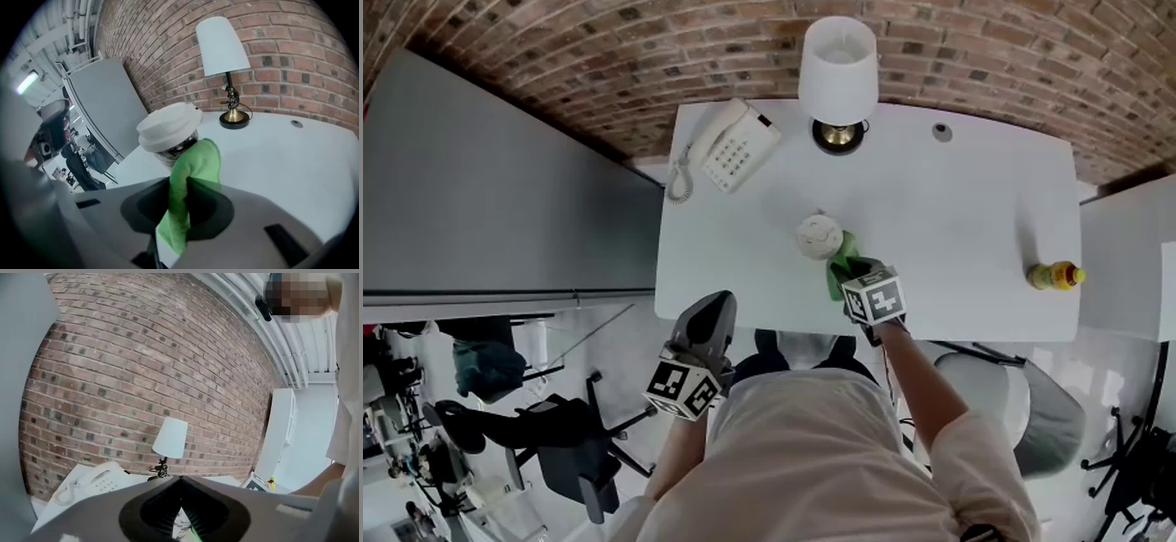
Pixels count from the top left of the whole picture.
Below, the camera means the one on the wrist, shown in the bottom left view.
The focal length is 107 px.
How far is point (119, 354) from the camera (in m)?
0.460
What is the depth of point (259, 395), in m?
1.139
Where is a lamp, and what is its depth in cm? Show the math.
Location: (169, 437)
Endpoints: (152, 447), (183, 452)
Apparent size = sqrt((183 - 152)**2 + (452 - 447)**2) = 31 px
True size ~ 14.9 cm
Depth = focal length * true size / apparent size = 107 * 14.9 / 31 = 51.4 cm
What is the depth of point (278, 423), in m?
1.109
